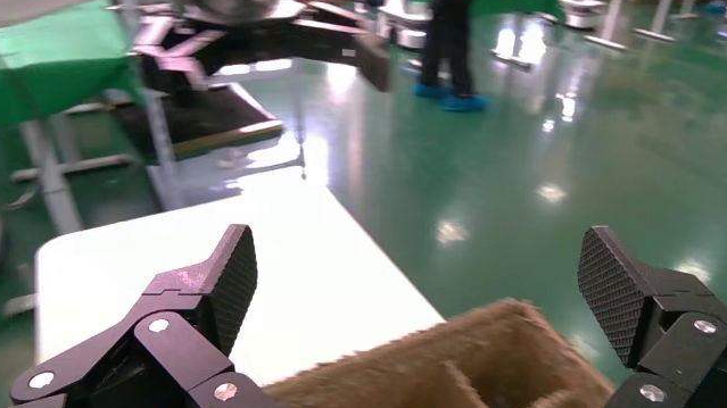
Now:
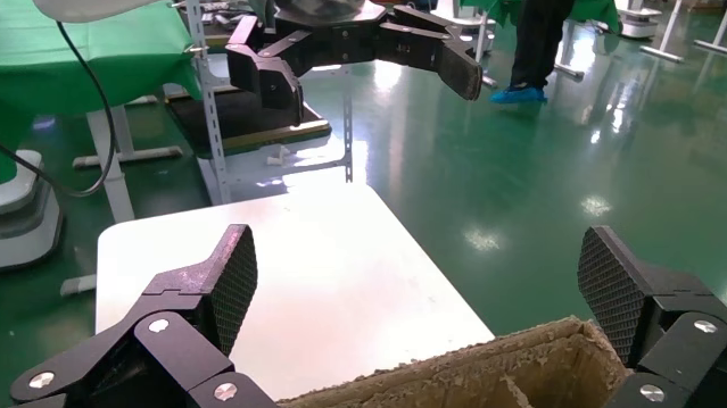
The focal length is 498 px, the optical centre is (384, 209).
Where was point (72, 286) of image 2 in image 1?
[16, 306]
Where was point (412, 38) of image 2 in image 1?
[327, 33]
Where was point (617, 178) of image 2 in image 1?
[570, 165]
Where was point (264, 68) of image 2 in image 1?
[168, 68]
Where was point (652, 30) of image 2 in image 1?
[595, 20]
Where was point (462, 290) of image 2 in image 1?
[423, 283]
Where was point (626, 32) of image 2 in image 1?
[571, 23]
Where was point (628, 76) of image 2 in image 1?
[576, 66]
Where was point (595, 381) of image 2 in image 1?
[536, 359]
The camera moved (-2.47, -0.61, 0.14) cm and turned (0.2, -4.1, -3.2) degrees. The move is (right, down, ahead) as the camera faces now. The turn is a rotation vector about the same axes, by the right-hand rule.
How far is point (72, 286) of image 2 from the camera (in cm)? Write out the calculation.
Same point in image 1: (16, 306)
Lens distortion: small
With the camera's turn undone = (16, 306) rotated by (-0.2, 4.1, 3.2) degrees = (64, 284)
Parallax in x = 64 - 72 = -8 px, too small to triangulate
Depth ≈ 164.5 cm
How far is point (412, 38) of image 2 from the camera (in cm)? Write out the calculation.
Same point in image 1: (327, 33)
Lens distortion: small
With the camera's turn undone = (327, 33) rotated by (-0.2, 4.1, 3.2) degrees = (373, 34)
Parallax in x = 373 - 412 = -39 px
Pixels from centre = 373 - 384 = -11 px
Depth = (focal length * move right - pixels from centre * move ahead) / parallax = (498 * (-2.47) - (-11) * 0.14) / (-39) = (-1230.06 - (-1.54)) / (-39) = -1228.52 / (-39) = 31.5 cm
